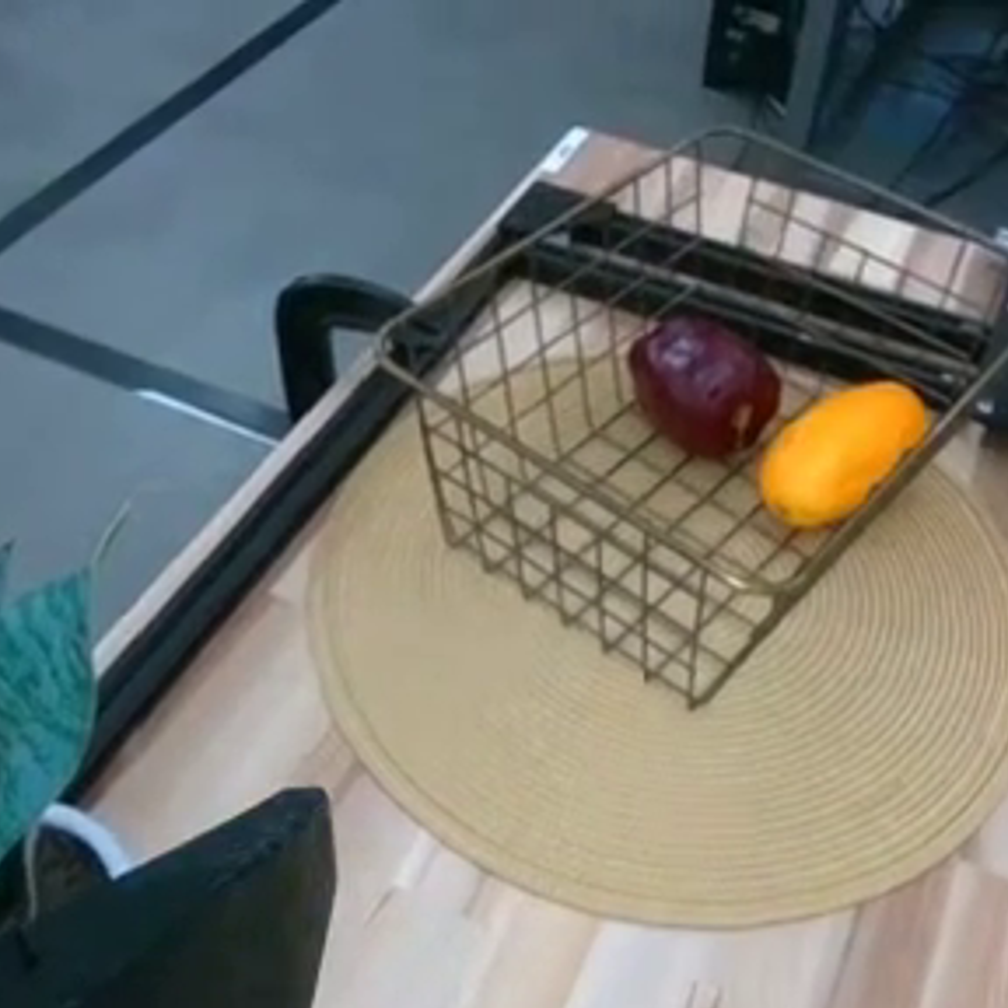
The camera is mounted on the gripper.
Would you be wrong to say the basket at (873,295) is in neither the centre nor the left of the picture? no
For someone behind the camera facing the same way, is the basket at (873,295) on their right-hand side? yes
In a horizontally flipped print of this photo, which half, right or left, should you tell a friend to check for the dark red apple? left
